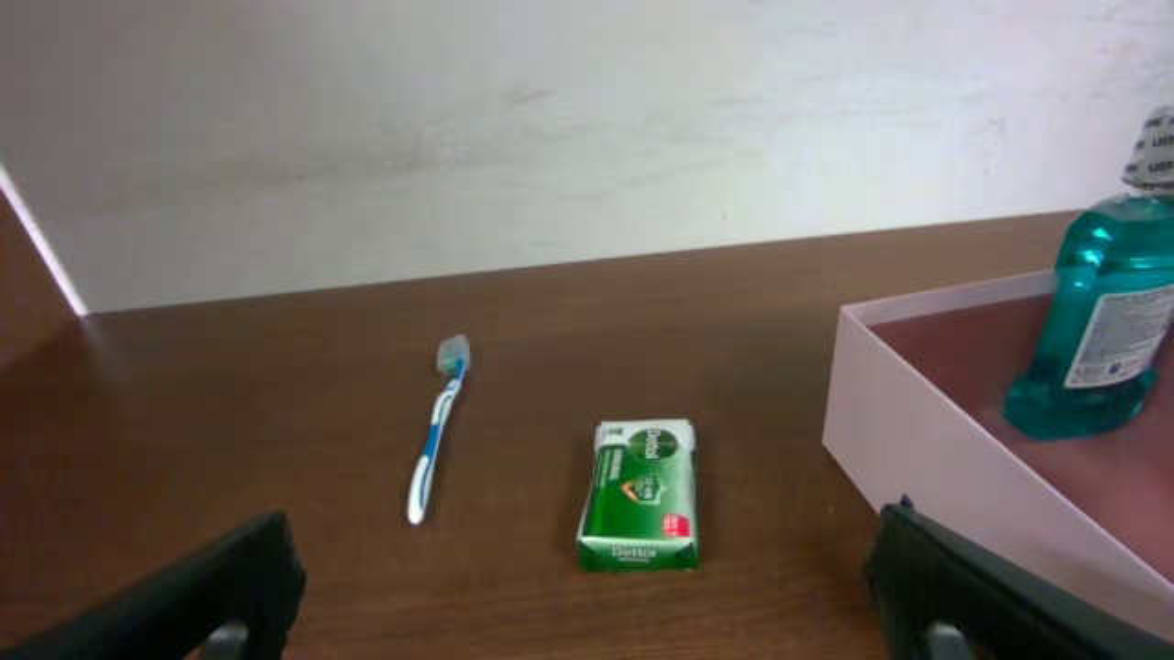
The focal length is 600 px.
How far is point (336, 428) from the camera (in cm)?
41.5
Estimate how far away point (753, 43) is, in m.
0.528
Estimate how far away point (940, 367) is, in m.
0.328
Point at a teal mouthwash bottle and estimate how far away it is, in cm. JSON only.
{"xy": [1086, 384], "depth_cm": 30.1}
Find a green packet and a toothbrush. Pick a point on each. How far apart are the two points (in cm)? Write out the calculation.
Green packet: at (637, 525), depth ~ 28.1 cm
Toothbrush: at (454, 358), depth ~ 46.2 cm
Gap across the image ~ 14.6 cm
Depth gap = 46.2 - 28.1 = 18.1 cm
Distance = sqrt(gap across the image**2 + depth gap**2) = sqrt(14.6**2 + 18.1**2) = 23.3 cm
